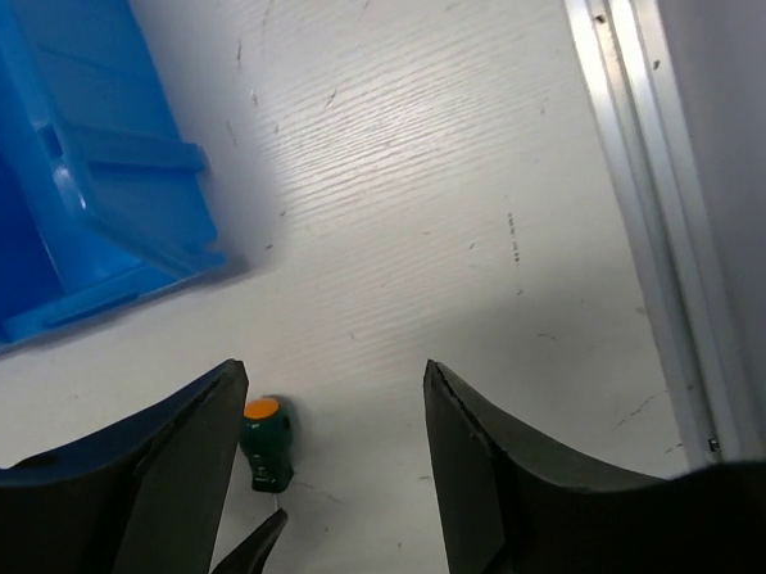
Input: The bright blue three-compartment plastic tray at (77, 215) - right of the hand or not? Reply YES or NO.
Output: NO
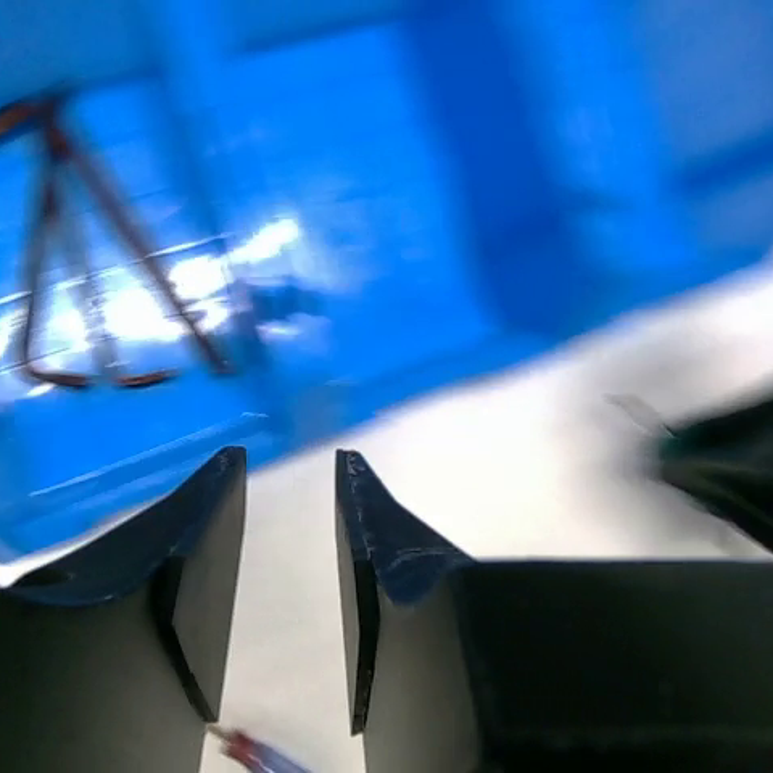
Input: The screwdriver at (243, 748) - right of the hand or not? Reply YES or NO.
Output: NO
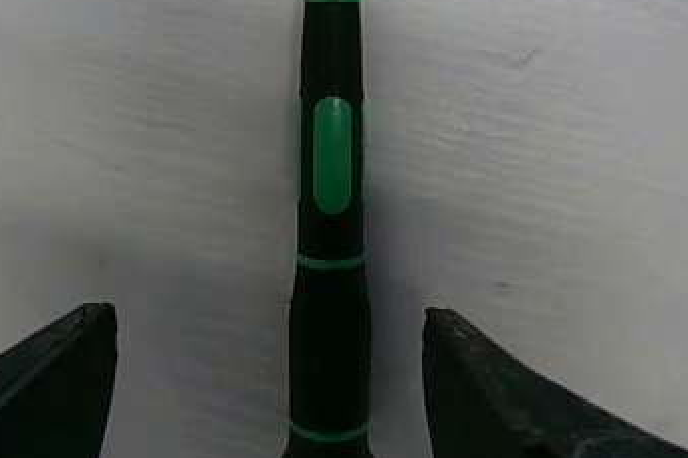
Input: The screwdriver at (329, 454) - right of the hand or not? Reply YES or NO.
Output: YES
